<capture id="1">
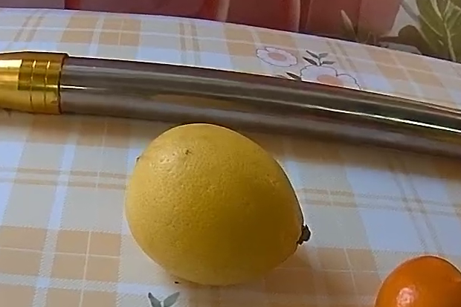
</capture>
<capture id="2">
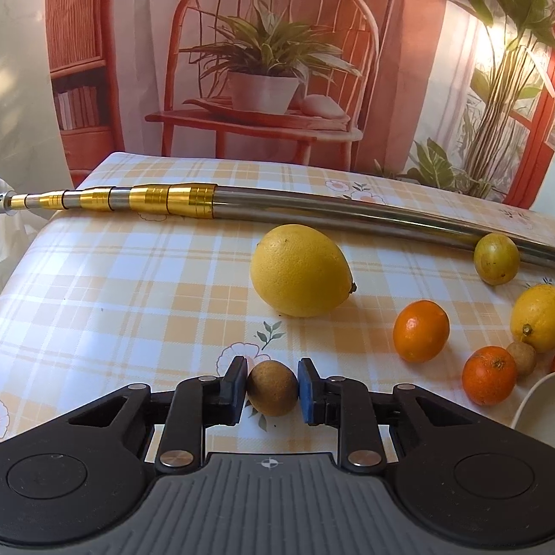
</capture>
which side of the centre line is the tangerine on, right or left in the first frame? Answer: right
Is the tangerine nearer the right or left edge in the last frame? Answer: right
